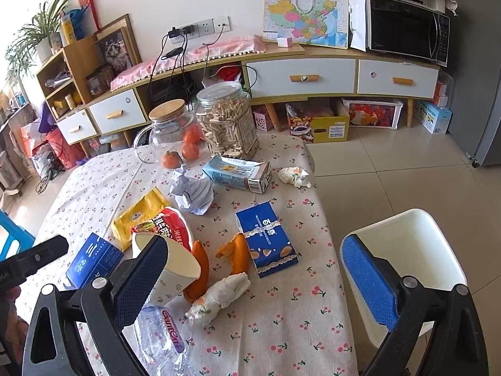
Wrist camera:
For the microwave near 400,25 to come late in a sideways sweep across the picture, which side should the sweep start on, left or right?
Left
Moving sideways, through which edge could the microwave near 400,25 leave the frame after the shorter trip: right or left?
Right
